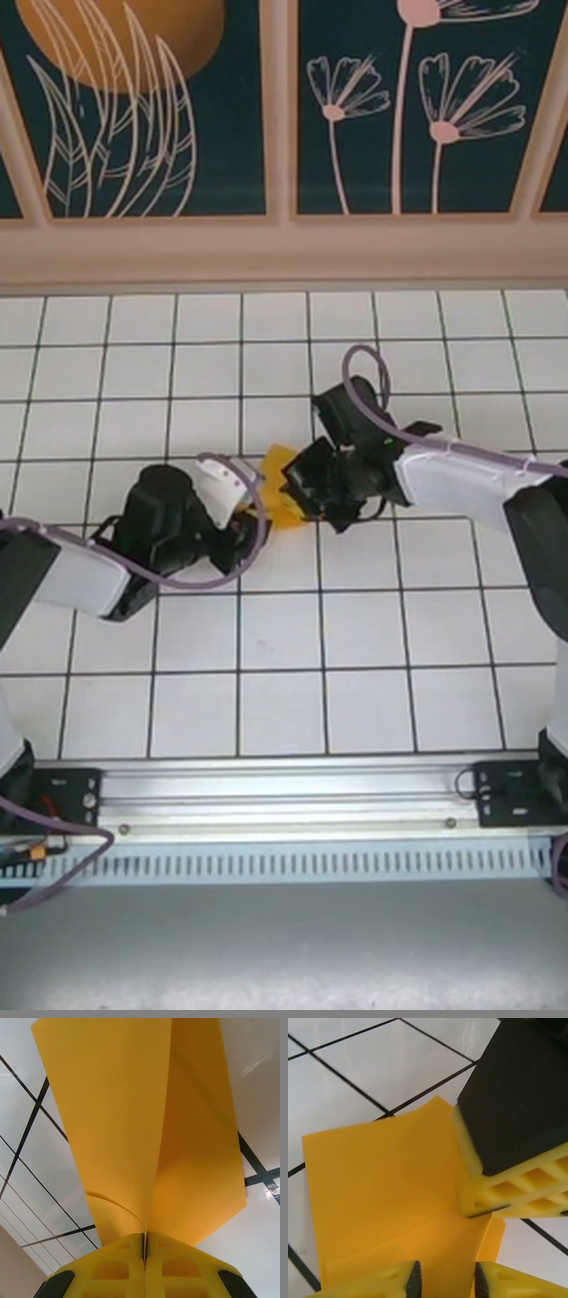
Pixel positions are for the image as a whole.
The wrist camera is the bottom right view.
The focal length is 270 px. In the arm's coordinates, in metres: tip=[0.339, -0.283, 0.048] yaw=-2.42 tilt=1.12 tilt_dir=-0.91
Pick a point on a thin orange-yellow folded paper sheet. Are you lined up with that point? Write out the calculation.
Thin orange-yellow folded paper sheet: pixel (379, 1188)
Spot straight below the gripper: (438, 1297)
Error right in the picture ≈ -0.034 m
Error up in the picture ≈ 0.058 m
Picture right, in the arm's axes = (cos(yaw), sin(yaw)) = (cos(-2.42), sin(-2.42)) = (-0.751, -0.661)
Picture up, in the arm's axes = (-sin(yaw), cos(yaw)) = (0.661, -0.751)
Move = error right × picture right + error up × picture up = -0.034 × (-0.751, -0.661) + 0.058 × (0.661, -0.751) = (0.064, -0.021) m
Target = tip + move = (0.339, -0.283) + (0.064, -0.021) = (0.403, -0.304) m
Length of the move = √(0.064² + (-0.021)²) = 0.067 m
Lined up (within 0.02 m)? 0.067 ≥ 0.02, so no
